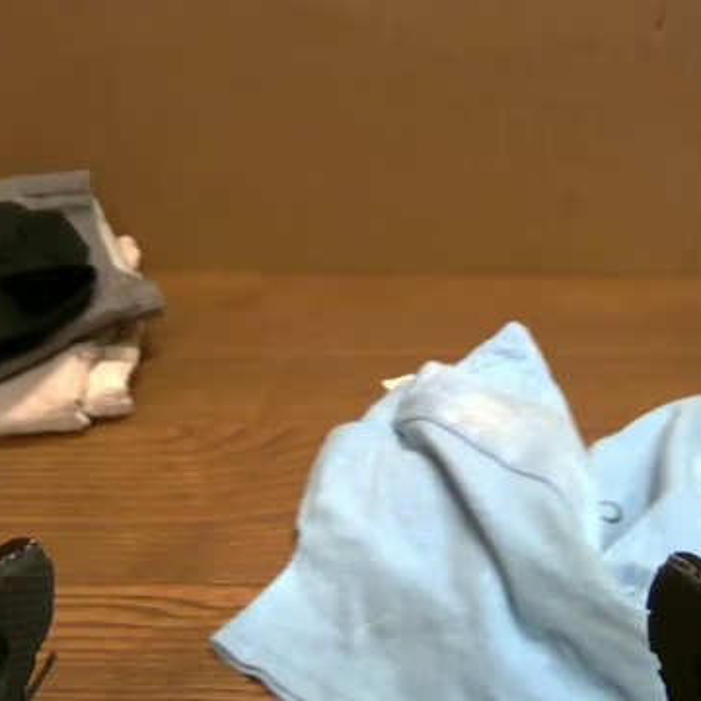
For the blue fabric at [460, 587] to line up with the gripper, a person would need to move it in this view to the left.
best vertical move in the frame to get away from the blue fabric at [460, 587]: up
